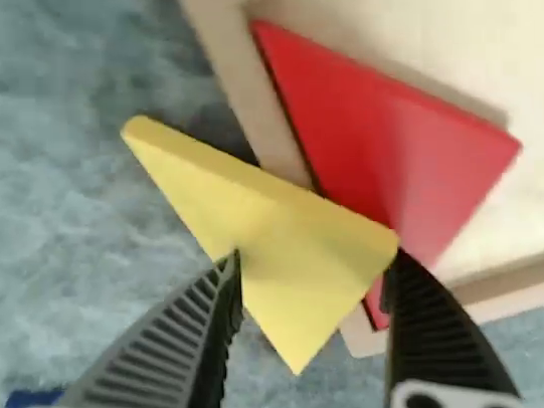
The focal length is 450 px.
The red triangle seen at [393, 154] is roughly 3 cm across.
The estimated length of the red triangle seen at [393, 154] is 6 cm.
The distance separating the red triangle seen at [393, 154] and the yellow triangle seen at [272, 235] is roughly 4 cm.
